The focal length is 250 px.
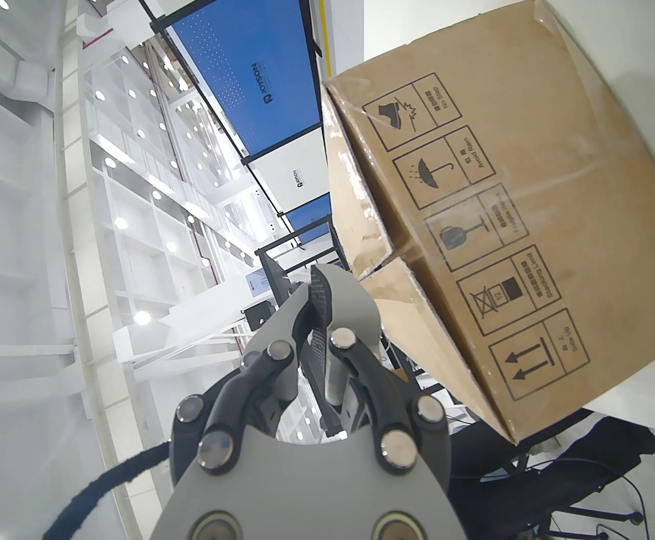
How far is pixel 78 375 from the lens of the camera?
266.4 centimetres

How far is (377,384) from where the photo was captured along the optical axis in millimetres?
71

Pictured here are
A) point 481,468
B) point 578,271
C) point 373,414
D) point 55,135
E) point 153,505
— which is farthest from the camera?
point 55,135

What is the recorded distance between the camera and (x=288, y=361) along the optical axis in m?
0.08

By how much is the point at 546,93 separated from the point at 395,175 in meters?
0.11

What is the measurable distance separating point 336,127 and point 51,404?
390.1 centimetres

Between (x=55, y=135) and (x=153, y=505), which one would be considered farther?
(x=55, y=135)

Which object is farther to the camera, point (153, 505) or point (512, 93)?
point (153, 505)

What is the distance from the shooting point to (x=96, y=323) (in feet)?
9.48

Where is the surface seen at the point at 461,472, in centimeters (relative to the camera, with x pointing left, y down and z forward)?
(-45.6, 65.3, 74.8)

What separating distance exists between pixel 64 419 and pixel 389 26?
403.0 centimetres

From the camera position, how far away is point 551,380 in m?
0.12

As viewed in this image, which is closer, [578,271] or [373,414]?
[373,414]

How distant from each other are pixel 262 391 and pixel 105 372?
3.90 meters

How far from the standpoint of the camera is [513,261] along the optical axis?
0.13 metres

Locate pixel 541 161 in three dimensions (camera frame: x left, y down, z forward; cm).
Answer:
(-12.5, -6.0, 12.8)

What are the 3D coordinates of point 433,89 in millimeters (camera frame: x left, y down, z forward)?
(-67, -105, 136)

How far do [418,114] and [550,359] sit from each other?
5.95 inches

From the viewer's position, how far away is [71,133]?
316.3 centimetres

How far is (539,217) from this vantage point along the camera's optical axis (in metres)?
0.13

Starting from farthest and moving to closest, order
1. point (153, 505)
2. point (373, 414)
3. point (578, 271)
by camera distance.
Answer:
point (153, 505) → point (578, 271) → point (373, 414)

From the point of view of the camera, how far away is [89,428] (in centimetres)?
262.3
